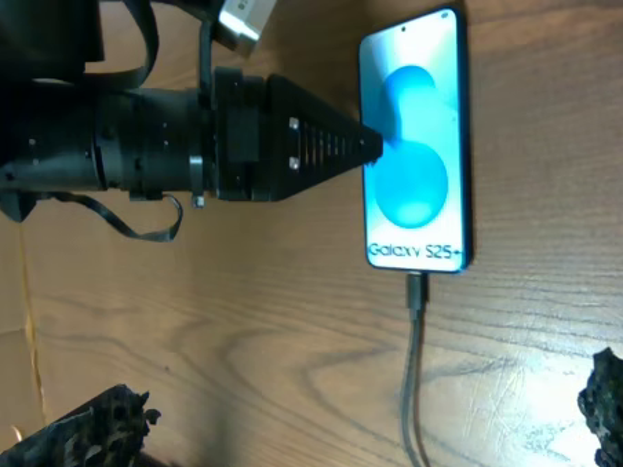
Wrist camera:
Lining up the fingers on the phone @ [412, 54] means moving them 3.9 centimetres to the right and 6.5 centimetres up.
In the pointing direction, the distance still to close between the jaws and the phone @ [412, 54] is 22.5 centimetres.
